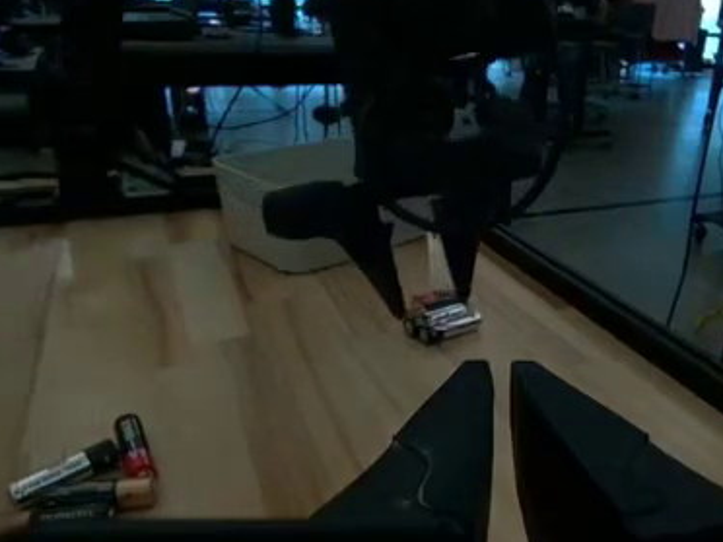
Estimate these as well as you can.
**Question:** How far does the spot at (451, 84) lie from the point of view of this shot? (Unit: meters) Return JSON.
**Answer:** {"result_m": 0.362}

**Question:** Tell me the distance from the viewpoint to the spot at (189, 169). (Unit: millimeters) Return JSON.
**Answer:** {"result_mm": 809}

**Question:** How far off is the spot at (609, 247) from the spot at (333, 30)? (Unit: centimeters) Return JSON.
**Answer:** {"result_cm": 281.1}

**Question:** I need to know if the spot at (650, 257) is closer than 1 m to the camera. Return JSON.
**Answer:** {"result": false}

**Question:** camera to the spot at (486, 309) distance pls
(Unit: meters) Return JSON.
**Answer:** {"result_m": 0.498}

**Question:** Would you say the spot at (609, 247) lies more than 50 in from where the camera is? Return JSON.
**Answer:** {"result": true}

